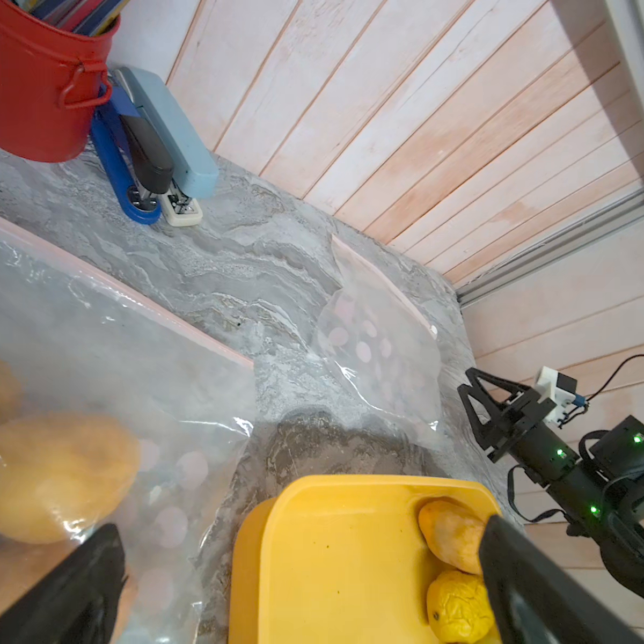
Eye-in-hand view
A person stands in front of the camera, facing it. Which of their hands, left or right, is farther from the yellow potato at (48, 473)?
left
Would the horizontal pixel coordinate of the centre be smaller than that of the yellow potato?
no
